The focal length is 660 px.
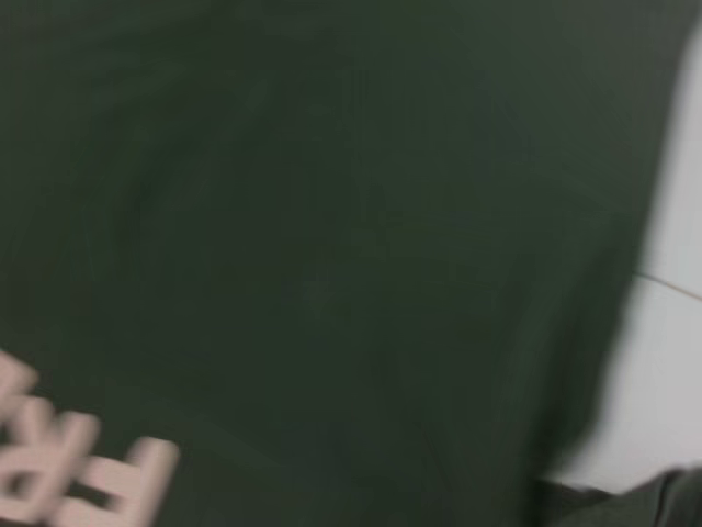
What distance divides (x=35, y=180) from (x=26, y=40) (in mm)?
124

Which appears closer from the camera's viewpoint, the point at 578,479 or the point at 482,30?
the point at 578,479

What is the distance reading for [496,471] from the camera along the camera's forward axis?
0.299m

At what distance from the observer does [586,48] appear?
1.568 ft

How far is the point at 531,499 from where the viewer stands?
0.294 metres

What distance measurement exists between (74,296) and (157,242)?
49mm

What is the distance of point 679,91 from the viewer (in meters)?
0.461

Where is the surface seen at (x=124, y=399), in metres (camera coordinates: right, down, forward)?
(-0.105, 0.060, 0.302)

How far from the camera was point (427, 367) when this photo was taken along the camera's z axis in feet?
1.063

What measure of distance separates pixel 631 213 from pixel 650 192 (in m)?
0.024

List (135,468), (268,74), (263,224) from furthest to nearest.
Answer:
(268,74)
(263,224)
(135,468)

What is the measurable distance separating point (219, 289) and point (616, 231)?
0.744ft

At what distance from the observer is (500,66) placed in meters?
0.460

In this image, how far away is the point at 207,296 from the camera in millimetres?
336

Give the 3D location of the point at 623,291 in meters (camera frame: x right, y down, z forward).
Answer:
(0.143, 0.014, 0.360)

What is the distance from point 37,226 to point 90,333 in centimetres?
7.4

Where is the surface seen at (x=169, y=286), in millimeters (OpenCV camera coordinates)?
(-95, 10, 337)

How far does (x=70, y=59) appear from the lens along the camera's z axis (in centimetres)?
42.7

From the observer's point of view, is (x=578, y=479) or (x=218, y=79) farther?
(x=218, y=79)

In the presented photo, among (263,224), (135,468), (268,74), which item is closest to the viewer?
(135,468)

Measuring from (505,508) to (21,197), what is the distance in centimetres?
29.2

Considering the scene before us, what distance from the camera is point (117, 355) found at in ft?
1.028
